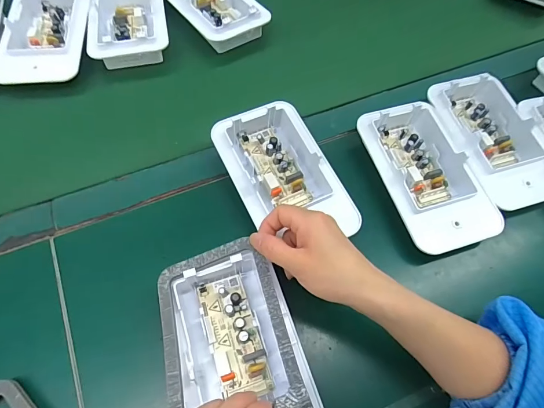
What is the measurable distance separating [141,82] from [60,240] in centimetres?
27.1

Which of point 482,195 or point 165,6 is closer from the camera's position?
point 482,195

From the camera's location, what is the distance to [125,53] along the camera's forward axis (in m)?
0.461

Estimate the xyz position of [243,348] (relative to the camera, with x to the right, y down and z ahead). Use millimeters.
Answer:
(-25, 126, 307)

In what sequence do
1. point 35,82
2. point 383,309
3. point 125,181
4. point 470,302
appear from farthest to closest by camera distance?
point 35,82
point 125,181
point 470,302
point 383,309

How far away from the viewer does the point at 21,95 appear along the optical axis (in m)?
0.462

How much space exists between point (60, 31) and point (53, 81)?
0.090 metres

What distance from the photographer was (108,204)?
0.379 meters

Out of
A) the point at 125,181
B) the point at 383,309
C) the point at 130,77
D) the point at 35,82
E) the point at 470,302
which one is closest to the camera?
the point at 383,309

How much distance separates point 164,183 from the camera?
0.388 m

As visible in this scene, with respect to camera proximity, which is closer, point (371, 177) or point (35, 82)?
point (371, 177)

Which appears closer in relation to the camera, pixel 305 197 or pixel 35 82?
pixel 305 197

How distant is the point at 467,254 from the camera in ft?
1.228

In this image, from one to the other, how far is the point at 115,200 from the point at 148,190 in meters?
0.036

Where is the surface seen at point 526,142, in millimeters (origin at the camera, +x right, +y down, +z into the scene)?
(300, -72, 414)

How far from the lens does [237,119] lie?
0.383 m

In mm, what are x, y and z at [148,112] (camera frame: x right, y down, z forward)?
(-194, -143, 551)

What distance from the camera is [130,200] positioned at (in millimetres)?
382

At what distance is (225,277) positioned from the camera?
0.335 m

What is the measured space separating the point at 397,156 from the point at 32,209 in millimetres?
401

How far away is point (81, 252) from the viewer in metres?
0.348

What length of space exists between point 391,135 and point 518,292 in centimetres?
21.5

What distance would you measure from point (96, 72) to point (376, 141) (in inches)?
15.00
